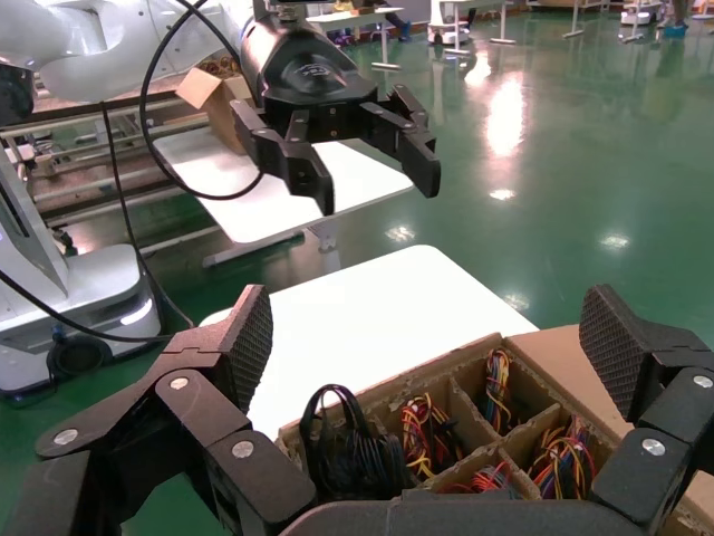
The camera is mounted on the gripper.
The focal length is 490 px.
Input: Can you tell how far the spot at (59, 403) is from the camera?
Output: Roughly 1.71 metres
Input: Find the distance between the spot at (70, 331) and the camera.
Output: Roughly 1.71 metres
Input: need distance the spot at (198, 274) to the spot at (654, 106)
Output: Roughly 3.49 metres
Input: Find the distance between the spot at (654, 106) and the camera.
Output: Roughly 3.54 metres
Input: I'd like to know which is nearer the camera: the spot at (416, 288) or the spot at (386, 469).
Output: The spot at (386, 469)
